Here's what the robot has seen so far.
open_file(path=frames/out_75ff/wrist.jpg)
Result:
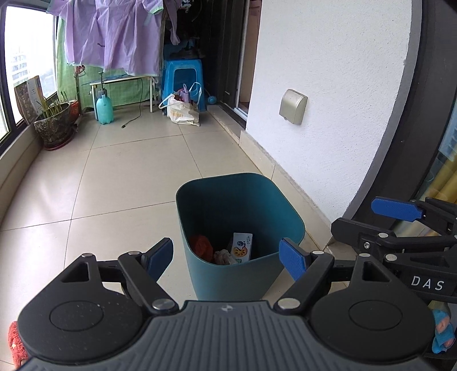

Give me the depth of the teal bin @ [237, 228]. 579 mm
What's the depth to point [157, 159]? 1041 mm
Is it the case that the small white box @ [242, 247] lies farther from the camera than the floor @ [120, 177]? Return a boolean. False
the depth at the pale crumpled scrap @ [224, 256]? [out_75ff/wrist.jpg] 489 mm
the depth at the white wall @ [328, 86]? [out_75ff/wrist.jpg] 533 mm
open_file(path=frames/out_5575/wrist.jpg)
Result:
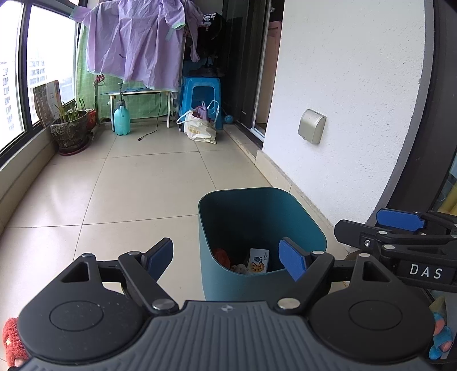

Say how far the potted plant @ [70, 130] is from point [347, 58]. 1503 mm
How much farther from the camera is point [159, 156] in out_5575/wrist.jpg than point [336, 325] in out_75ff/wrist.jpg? 1165 mm
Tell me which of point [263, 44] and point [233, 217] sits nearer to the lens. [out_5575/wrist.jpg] Point [233, 217]
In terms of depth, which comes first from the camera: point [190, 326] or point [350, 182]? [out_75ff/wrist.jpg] Point [190, 326]
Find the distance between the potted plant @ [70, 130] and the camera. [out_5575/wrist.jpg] 1066 mm
